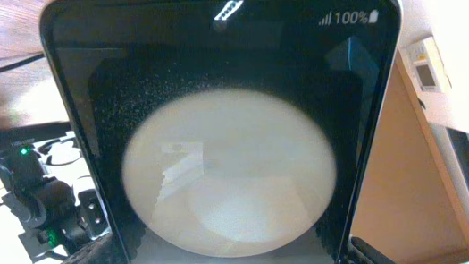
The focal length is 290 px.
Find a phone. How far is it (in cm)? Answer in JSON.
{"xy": [219, 166], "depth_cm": 7.3}
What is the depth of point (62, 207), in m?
0.493
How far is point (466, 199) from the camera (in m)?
0.851
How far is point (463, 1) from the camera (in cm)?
45.6
